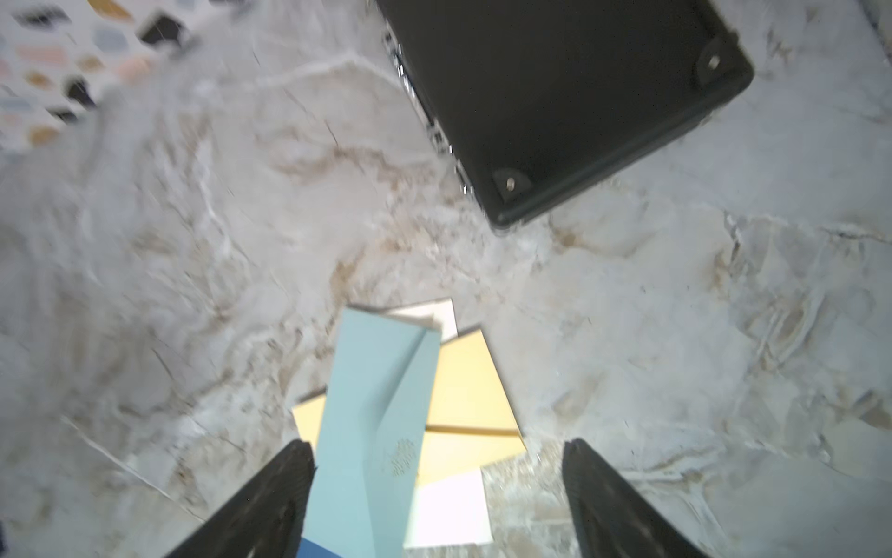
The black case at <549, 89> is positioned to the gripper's right.
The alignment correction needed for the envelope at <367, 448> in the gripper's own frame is 7.5 cm left and 19.8 cm down.
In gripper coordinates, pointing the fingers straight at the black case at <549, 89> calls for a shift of 8.2 cm right and 10.1 cm up.
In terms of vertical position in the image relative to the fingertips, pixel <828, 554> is further down.
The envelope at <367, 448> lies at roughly 31.6 cm from the camera.
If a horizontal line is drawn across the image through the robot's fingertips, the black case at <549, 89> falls above it.
